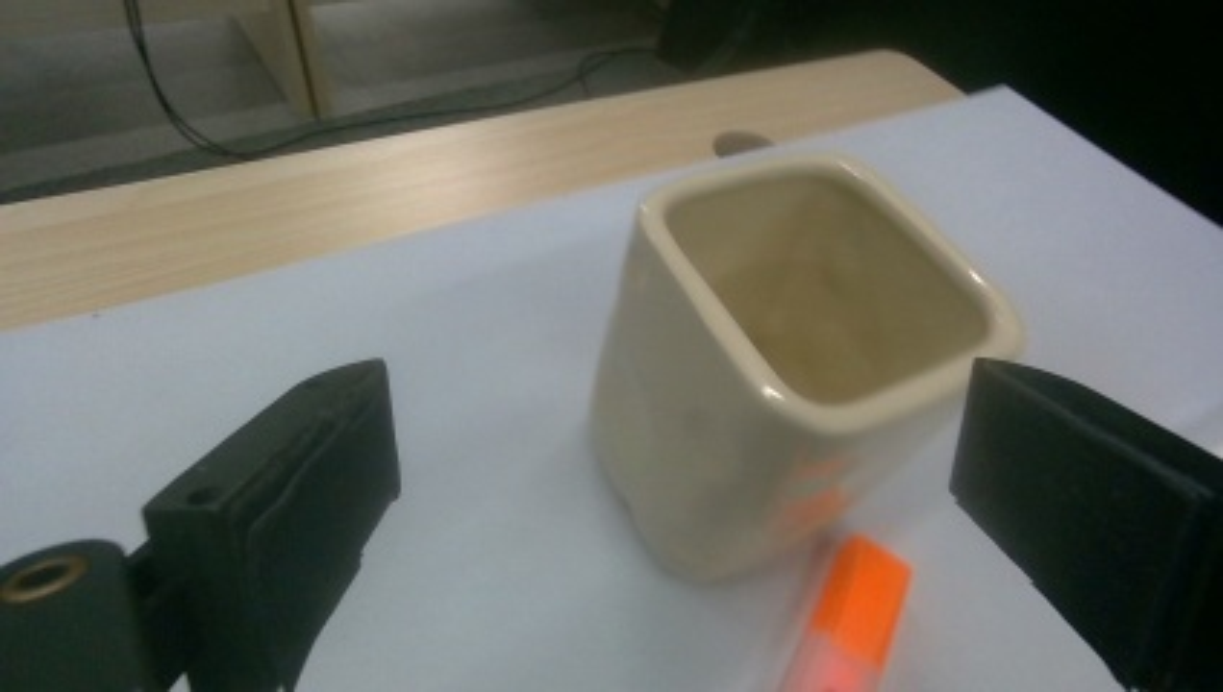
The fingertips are 11 centimetres off the table.
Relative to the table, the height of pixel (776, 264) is 7 centimetres.
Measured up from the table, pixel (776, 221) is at 8 centimetres.
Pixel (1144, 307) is 0 centimetres above the table.
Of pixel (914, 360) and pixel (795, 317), pixel (795, 317) is lower.
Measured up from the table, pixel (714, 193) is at 10 centimetres.
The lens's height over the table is 20 centimetres.
